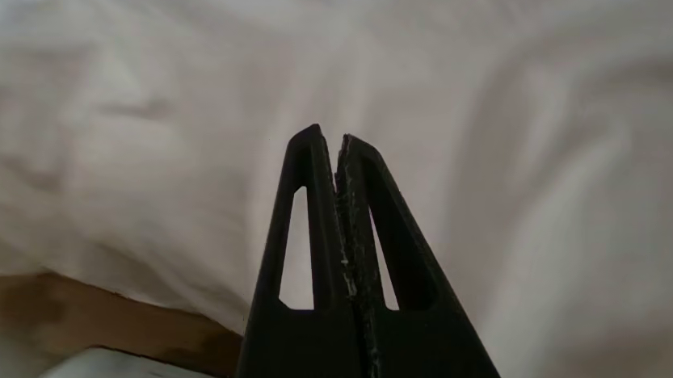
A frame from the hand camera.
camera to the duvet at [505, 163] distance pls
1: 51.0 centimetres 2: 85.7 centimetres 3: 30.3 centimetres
3

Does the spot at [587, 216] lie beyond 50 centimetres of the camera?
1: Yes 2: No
2

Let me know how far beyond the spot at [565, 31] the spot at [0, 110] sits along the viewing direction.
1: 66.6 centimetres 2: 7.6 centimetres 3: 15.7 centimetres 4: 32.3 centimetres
3

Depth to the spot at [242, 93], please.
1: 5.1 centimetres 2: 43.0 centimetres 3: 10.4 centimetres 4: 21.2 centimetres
2

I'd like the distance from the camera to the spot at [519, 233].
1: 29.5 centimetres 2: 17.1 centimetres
1

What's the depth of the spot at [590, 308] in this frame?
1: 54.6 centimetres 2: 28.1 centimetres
2

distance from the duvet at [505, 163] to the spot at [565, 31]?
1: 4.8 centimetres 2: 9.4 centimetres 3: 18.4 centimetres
2

